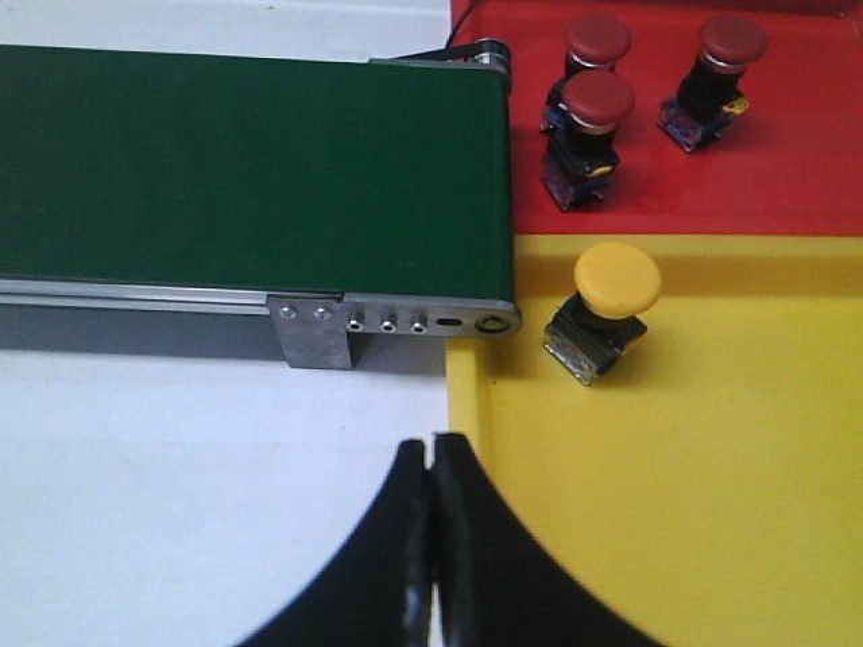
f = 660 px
Along the camera's viewing axis, the yellow tray at 691,484 is 12.6 inches out.
Width-wise, the yellow button at 618,279 comes in at 1.5 inches.
Along the camera's viewing axis, the red tray at 784,169 is 16.7 inches out.
Judging by eye, the yellow button at 618,279 is 11.4 inches from the camera.
